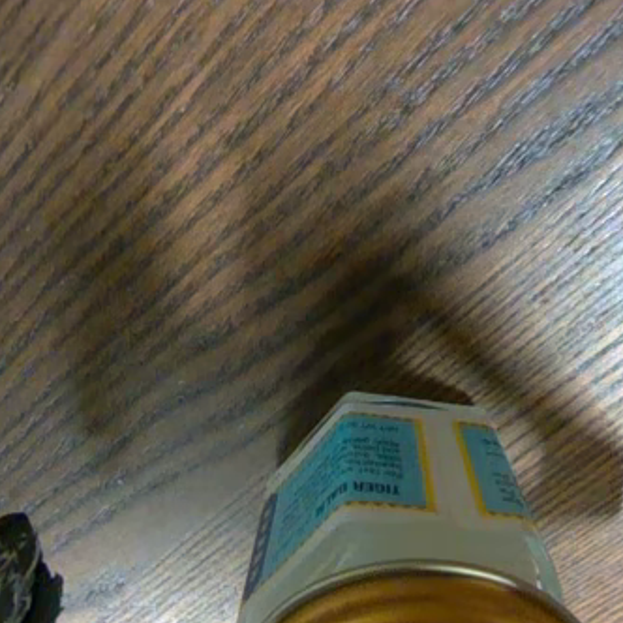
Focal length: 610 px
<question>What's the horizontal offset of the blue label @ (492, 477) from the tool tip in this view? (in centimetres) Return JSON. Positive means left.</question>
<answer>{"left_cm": -2.1}</answer>
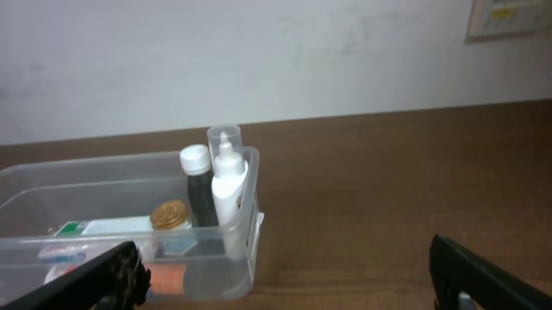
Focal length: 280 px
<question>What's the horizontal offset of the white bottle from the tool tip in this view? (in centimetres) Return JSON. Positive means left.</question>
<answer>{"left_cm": 4.1}</answer>
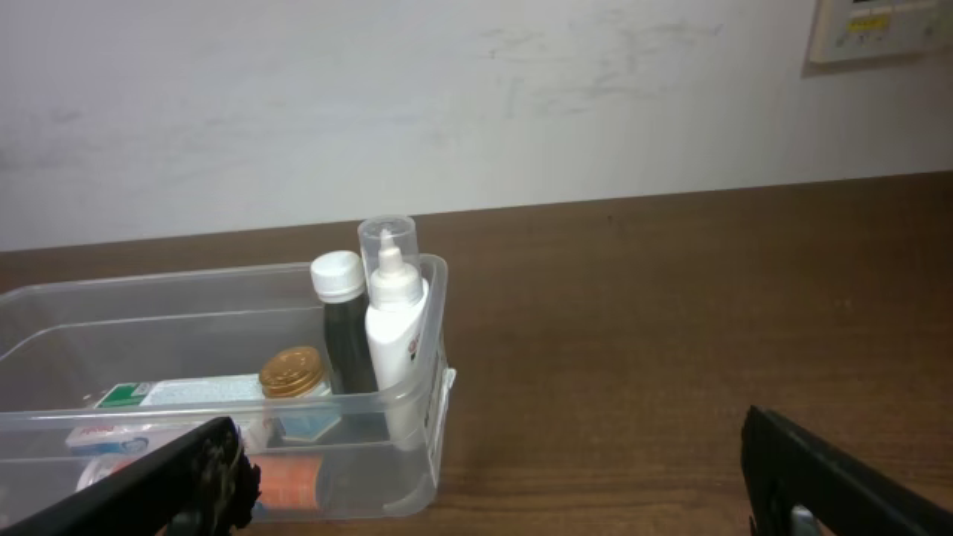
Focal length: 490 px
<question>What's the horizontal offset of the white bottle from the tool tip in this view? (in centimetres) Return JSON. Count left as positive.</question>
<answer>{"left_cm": 4.1}</answer>
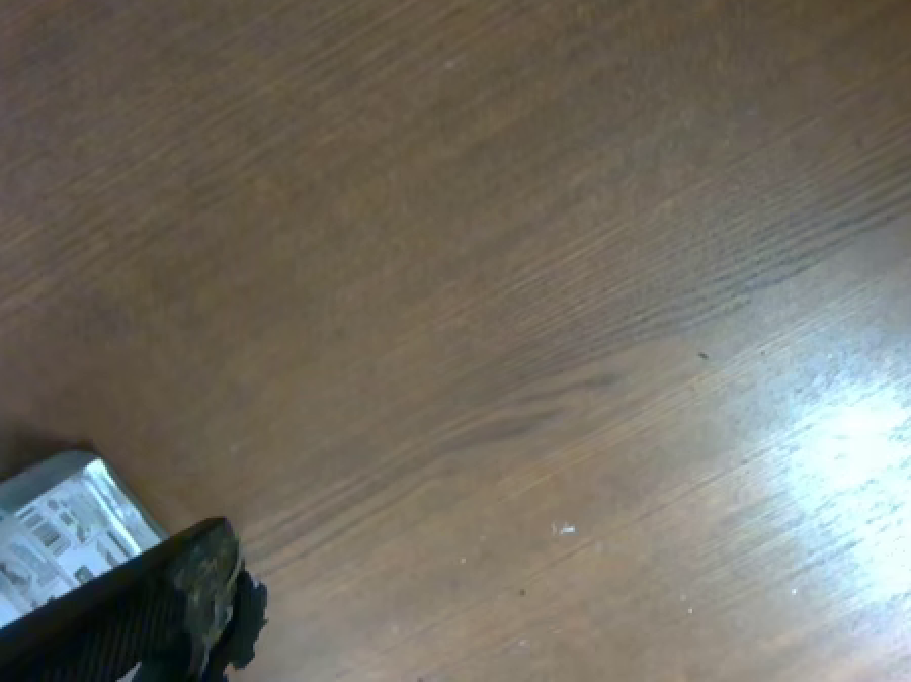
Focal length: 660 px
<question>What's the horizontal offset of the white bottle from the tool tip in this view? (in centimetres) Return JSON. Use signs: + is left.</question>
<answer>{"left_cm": 20.9}</answer>
